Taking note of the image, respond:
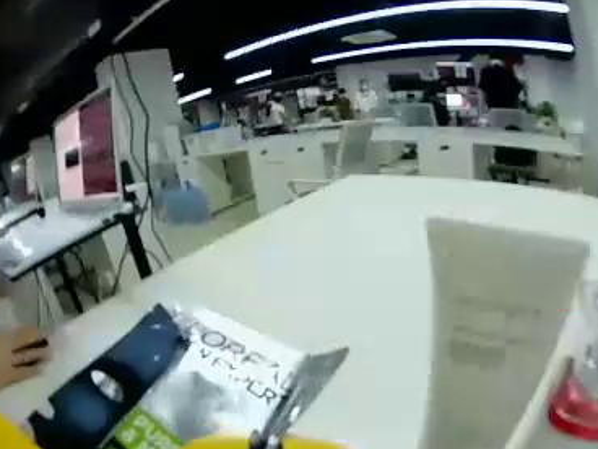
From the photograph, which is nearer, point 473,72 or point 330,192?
point 330,192

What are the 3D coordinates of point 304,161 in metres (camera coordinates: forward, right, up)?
(2.723, 0.050, 0.506)

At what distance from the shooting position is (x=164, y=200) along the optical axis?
3.596 metres

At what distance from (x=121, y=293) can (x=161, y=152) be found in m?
3.741

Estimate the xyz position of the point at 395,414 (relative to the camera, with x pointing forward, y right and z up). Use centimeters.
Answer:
(23.5, 8.2, -14.8)

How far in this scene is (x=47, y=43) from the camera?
0.413m

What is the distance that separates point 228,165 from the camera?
3904 millimetres

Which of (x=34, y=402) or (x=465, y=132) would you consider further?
(x=465, y=132)

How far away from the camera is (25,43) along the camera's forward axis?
1.480 feet

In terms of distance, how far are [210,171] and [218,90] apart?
265.0cm

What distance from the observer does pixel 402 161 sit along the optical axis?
4218 mm

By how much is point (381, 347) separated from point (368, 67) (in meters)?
5.965

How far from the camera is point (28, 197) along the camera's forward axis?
3.705 feet

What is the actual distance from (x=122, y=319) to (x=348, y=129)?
5.550 ft

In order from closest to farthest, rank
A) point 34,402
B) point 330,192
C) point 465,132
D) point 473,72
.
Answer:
point 34,402 → point 330,192 → point 465,132 → point 473,72

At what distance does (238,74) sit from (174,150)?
2585 millimetres

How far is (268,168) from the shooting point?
9.755ft

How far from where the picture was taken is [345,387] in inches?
10.76

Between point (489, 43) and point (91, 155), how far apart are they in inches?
232.95

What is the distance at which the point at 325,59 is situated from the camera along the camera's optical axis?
5.548 metres

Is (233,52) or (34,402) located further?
(233,52)

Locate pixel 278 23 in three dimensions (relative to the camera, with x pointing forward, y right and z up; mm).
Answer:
(4662, -236, 3164)

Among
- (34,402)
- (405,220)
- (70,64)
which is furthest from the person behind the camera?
(405,220)
